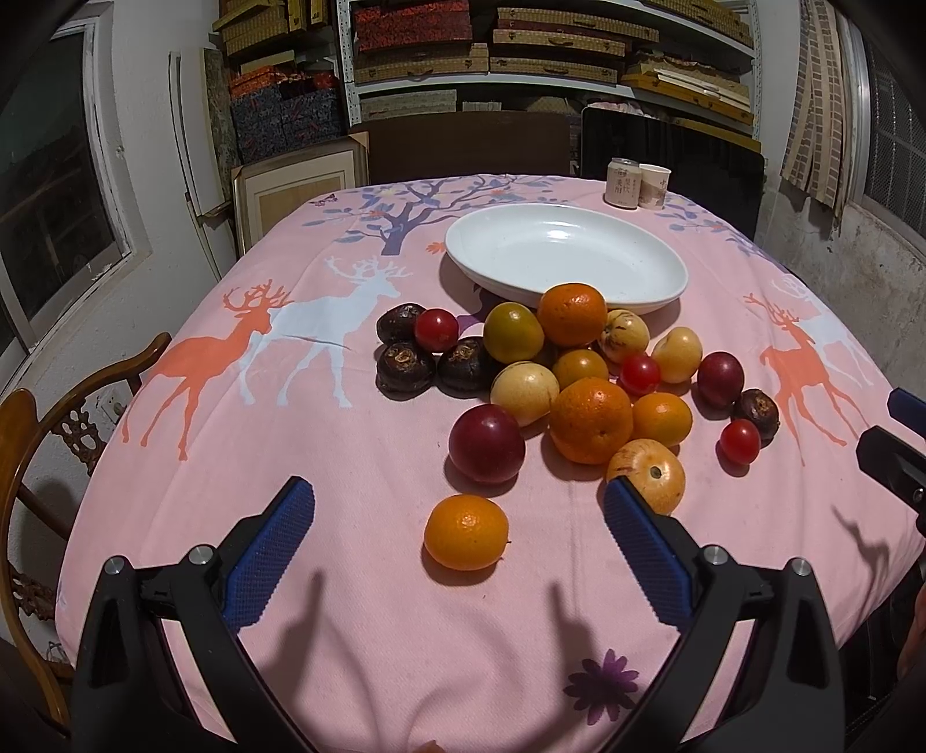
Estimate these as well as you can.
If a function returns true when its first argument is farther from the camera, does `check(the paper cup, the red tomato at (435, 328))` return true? Yes
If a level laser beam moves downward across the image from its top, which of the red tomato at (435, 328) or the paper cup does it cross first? The paper cup
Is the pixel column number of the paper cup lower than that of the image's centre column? No
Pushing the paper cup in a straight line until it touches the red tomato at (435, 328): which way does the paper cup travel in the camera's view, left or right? Left
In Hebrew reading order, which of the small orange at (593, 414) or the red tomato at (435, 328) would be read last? The red tomato
